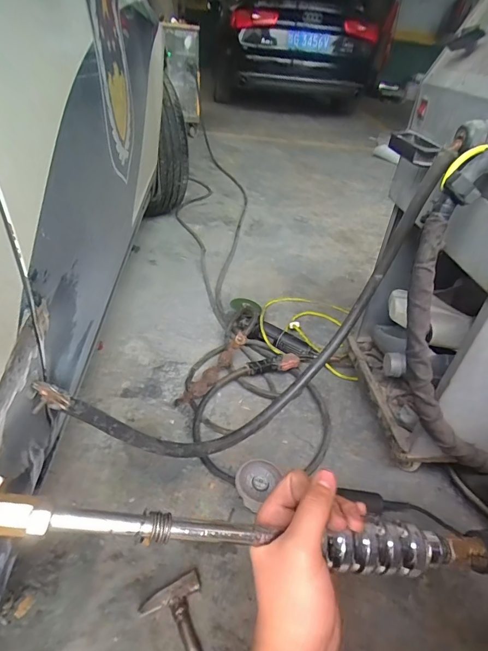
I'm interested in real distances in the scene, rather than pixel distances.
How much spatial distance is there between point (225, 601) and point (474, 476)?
562 millimetres

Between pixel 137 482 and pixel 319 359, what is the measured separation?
445 millimetres

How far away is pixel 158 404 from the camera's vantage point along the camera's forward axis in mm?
927

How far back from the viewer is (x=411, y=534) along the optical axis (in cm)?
33.8

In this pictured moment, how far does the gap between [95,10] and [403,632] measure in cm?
109.3

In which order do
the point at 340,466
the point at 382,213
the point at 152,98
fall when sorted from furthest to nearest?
the point at 382,213 → the point at 152,98 → the point at 340,466

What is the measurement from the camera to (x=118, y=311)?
3.874ft

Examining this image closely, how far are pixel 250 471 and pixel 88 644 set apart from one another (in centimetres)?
34.7

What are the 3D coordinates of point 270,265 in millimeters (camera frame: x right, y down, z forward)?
(105, -239, 1487)

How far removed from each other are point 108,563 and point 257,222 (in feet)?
4.913

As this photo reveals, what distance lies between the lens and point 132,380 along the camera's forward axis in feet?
3.195

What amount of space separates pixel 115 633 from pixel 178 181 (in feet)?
4.742

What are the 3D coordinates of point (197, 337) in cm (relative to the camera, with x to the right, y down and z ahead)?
(-14.2, 3.7, 114.0)

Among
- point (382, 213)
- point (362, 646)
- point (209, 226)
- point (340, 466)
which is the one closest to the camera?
point (362, 646)

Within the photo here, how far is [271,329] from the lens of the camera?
3.628 feet

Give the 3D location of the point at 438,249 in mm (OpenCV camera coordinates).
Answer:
(261, -101, 504)

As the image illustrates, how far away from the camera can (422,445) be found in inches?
29.33

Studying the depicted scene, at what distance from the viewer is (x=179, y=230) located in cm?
164.9

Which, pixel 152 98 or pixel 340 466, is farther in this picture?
pixel 152 98

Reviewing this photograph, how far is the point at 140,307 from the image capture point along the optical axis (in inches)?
47.64

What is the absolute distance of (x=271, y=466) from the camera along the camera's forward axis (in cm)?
71.8

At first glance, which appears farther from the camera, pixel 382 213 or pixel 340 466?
pixel 382 213

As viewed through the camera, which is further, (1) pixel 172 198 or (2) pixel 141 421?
(1) pixel 172 198
